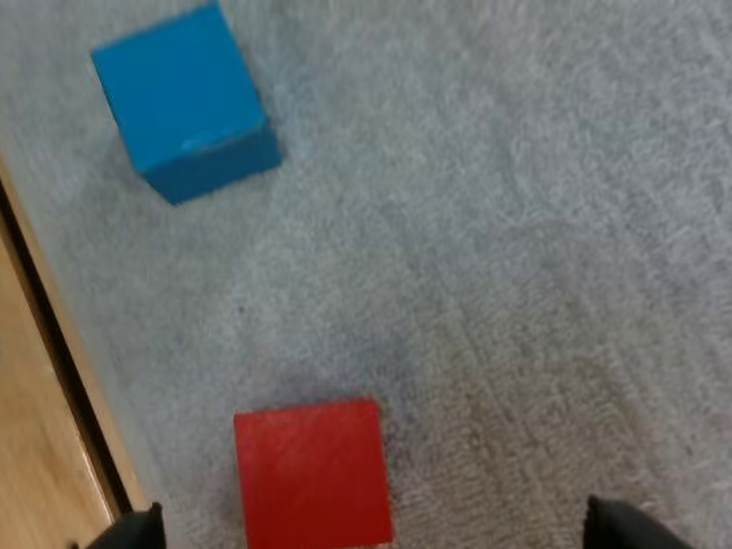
- Estimate how far from the lens the red cube located at <310, 461> is. Measure in cm. A rough figure will do. Spell it out.
- twenty-two centimetres
- What's the blue cube located at <186, 107>'s width, in cm? A rough figure will do. Spell it out.
- four centimetres
